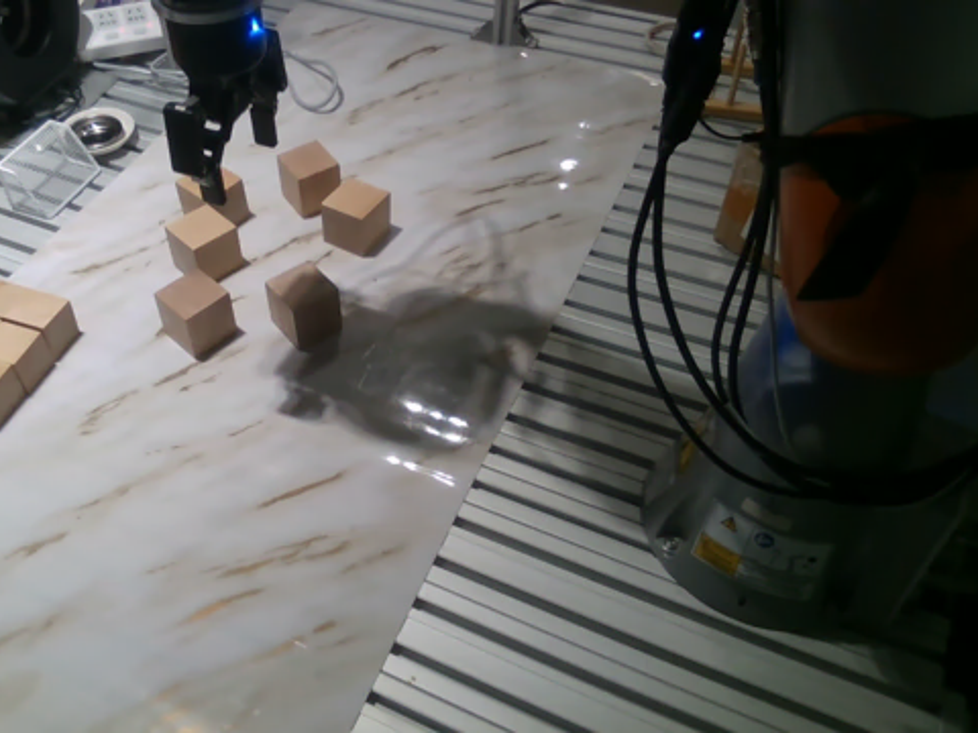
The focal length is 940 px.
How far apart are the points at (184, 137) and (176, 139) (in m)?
0.009
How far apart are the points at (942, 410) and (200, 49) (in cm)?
60.1
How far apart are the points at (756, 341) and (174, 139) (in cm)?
47.5
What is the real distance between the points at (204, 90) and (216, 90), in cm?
1.1
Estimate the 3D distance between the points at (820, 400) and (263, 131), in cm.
51.5
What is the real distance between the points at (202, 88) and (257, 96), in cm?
8.1
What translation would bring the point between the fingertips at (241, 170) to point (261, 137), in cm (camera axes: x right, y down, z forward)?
1.6, -3.4, 2.1
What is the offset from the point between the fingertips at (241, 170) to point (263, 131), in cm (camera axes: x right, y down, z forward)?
1.9, -3.8, 1.4
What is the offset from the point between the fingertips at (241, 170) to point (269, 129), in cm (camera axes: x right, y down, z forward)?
2.5, -3.9, 0.9
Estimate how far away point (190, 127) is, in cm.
73.2
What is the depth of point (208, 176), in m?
0.784
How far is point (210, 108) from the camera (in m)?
0.751
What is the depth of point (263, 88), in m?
0.801
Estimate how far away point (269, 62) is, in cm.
81.7
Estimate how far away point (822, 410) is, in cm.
66.1
